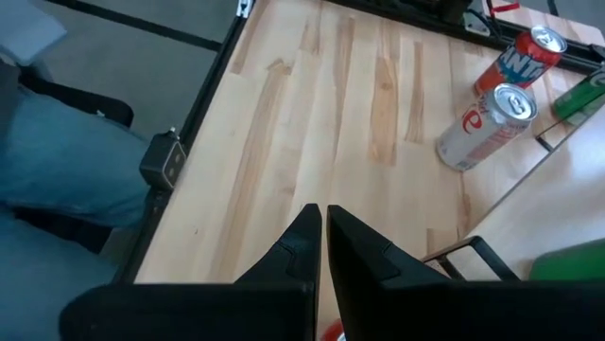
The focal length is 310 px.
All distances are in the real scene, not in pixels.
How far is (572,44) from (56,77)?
1810 millimetres

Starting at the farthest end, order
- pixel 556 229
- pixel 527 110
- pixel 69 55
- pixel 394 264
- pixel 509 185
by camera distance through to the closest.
pixel 69 55, pixel 509 185, pixel 527 110, pixel 556 229, pixel 394 264

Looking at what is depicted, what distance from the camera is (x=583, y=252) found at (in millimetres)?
195

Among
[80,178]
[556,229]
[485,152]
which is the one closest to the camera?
[556,229]

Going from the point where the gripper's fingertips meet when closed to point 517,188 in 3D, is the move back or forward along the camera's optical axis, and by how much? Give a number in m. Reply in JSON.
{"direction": "forward", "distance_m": 0.159}

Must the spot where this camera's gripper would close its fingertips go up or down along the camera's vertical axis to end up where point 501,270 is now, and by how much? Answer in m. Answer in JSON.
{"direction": "down", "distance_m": 0.047}

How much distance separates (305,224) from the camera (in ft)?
0.290

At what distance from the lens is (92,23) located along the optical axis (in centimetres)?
154.3

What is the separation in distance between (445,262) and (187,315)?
0.762 ft

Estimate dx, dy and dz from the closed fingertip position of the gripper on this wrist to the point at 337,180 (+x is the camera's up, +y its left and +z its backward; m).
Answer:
(0.001, -0.037, -0.297)

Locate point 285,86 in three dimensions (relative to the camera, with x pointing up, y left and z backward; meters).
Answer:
(0.122, 0.024, -0.468)

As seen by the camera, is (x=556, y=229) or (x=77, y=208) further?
(x=77, y=208)

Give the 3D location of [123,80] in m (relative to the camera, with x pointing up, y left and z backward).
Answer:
(0.394, 0.818, -1.405)

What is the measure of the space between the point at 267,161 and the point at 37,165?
41.6 centimetres

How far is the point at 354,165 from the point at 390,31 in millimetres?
309

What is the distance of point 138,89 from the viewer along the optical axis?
1.396 m

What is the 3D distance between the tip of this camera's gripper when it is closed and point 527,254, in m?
0.216

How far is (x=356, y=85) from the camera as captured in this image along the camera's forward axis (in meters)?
0.495

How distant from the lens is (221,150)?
398mm

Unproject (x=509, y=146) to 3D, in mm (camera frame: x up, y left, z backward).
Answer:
(33, -336, -489)

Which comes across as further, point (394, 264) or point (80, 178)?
point (80, 178)

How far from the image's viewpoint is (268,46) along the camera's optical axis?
0.501 m

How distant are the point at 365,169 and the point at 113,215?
1.483 ft

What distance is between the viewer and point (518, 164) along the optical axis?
18.69 inches

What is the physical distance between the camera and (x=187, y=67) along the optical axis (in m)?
1.507

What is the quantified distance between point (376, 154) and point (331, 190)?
0.092 m

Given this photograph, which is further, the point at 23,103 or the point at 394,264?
the point at 23,103
